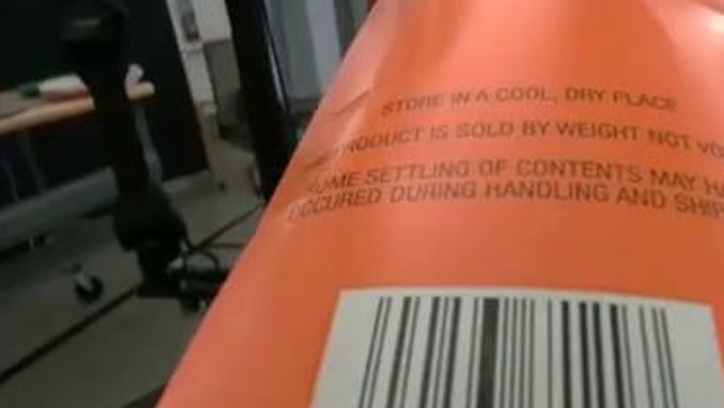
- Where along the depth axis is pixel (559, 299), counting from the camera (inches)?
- Maybe 2.2 in.
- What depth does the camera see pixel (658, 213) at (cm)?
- 6.1 cm, roughly.
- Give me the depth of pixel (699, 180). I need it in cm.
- I'd say 6.3 cm.
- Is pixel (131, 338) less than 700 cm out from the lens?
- yes
